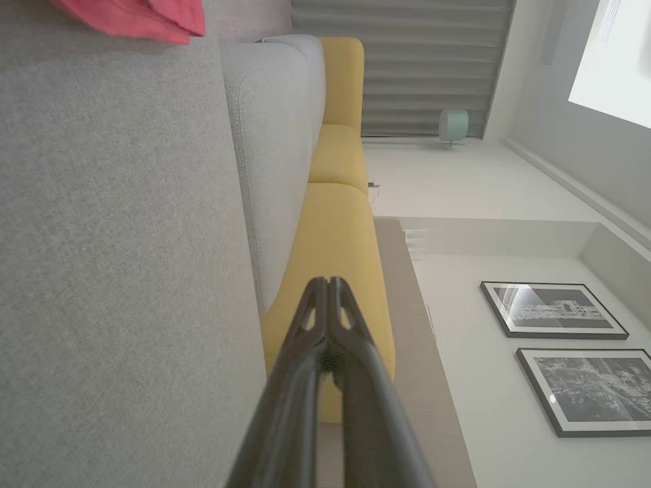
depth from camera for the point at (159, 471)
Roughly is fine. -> 224 millimeters.
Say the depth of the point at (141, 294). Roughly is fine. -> 203 millimeters.
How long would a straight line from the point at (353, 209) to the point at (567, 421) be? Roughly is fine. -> 1180 millimeters.
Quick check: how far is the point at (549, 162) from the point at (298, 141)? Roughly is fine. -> 2845 millimeters.
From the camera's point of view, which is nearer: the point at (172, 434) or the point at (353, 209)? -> The point at (172, 434).
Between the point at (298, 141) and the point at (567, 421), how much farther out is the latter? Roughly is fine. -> 173 millimeters.
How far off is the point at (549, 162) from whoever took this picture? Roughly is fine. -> 2928 millimeters.
